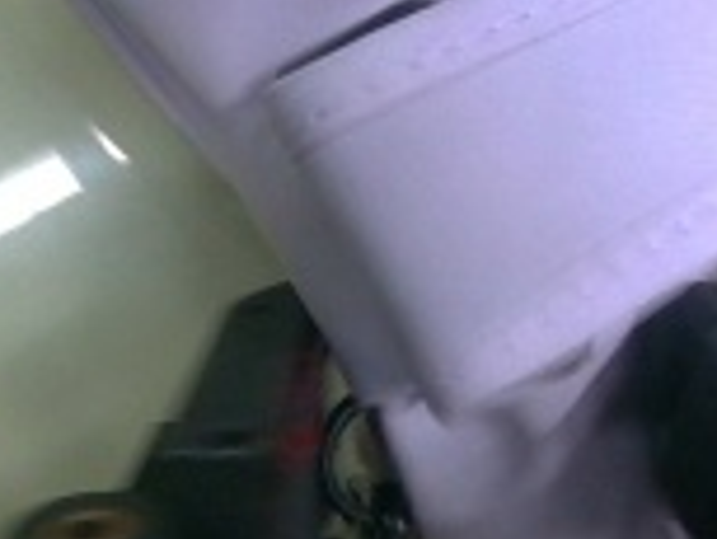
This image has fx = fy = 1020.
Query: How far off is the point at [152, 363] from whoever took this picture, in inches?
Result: 5.5 in.
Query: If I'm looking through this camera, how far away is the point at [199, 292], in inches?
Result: Looks like 5.6 in.
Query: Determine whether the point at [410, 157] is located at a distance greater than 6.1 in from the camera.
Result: nope
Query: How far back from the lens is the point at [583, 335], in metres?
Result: 0.066 m, roughly.
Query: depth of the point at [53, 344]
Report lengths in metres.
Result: It's about 0.140 m away.
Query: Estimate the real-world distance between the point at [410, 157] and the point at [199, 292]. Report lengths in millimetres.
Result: approx 82 mm
